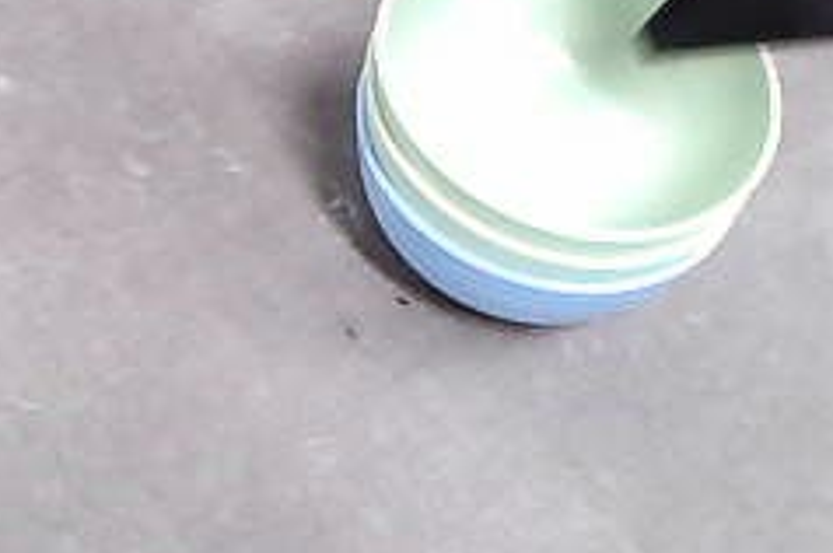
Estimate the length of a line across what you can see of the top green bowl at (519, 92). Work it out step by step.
Physical span ≈ 13.7 cm
Edge pixels: (374, 48), (778, 116)
Span in the image = √((778 - 374)² + (116 - 48)²) = 410 px
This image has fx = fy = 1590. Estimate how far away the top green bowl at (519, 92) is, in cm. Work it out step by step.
Distance from the camera = focal length × physical span / span in the image = 1590 × 13.7 / 410 = 53.1 cm
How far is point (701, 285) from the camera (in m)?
0.604
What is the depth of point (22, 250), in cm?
56.3
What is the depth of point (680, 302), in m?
0.597
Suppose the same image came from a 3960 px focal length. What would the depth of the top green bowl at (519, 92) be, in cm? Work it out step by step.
Distance from the camera = focal length × physical span / span in the image = 3960 × 13.7 / 410 = 132.3 cm
